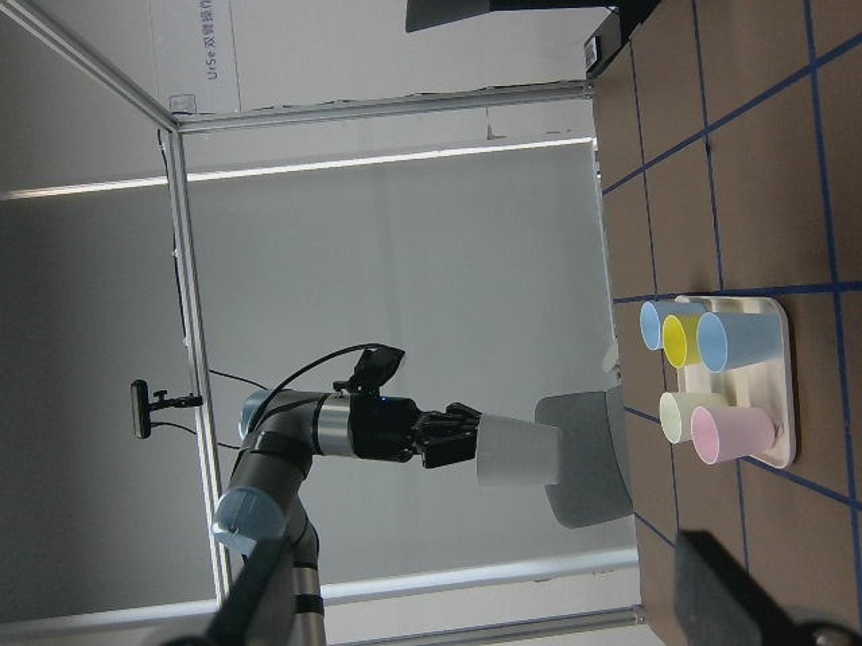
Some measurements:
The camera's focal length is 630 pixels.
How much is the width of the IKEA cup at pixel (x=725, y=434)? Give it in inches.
My estimate is 2.6 in.
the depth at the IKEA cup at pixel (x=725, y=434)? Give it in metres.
About 0.802 m from the camera.
